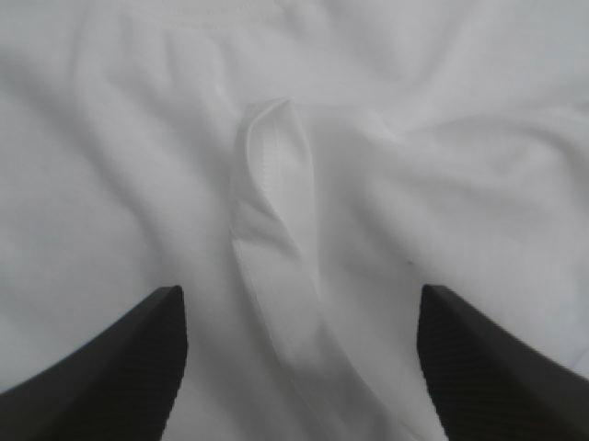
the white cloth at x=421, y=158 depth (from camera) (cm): 17.1
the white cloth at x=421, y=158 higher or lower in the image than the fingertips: higher
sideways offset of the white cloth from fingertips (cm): right by 4.7
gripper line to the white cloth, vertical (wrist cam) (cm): up by 2.7
